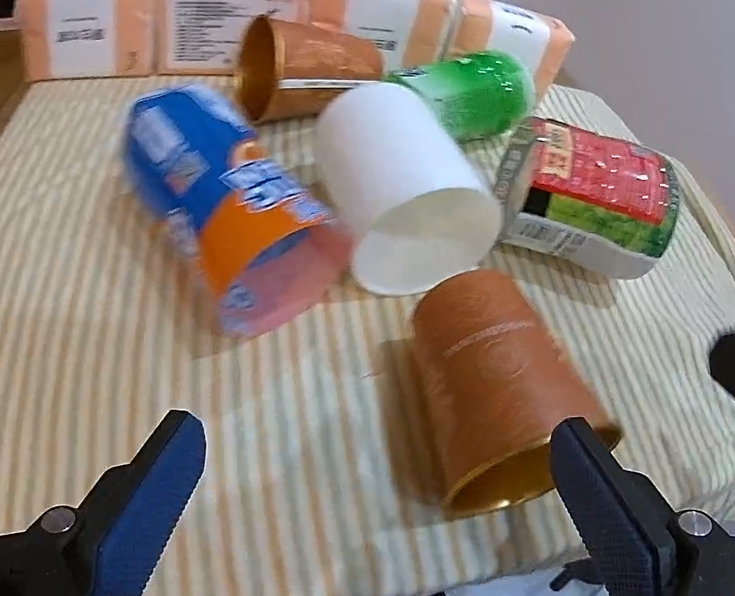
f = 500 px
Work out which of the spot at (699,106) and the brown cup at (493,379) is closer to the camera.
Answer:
the brown cup at (493,379)
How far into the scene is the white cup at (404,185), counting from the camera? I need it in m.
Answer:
0.203 m
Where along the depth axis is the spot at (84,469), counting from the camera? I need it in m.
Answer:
0.167 m
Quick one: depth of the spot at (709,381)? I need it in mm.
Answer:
268 mm
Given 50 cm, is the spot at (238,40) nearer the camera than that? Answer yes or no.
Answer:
yes
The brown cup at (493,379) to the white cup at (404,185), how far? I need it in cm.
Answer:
8.8 cm
